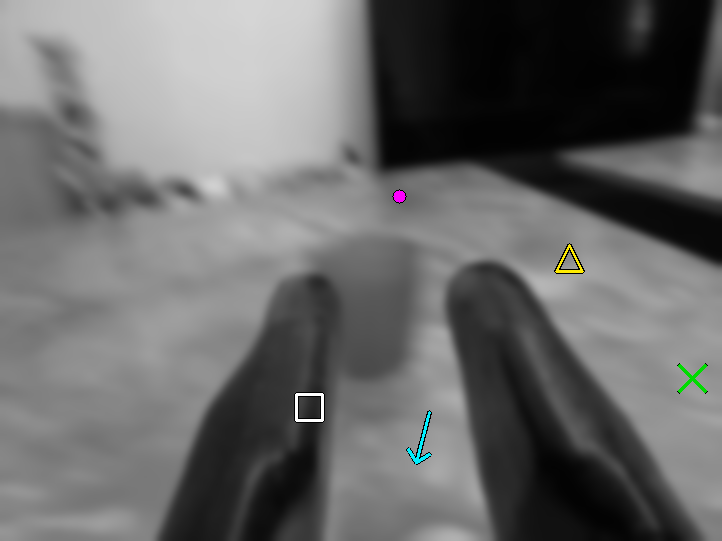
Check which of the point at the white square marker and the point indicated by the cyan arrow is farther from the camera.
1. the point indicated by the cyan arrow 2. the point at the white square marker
1. the point indicated by the cyan arrow
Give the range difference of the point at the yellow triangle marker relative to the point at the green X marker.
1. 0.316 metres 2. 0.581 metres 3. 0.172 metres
3. 0.172 metres
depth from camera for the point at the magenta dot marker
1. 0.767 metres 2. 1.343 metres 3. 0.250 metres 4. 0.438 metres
1. 0.767 metres
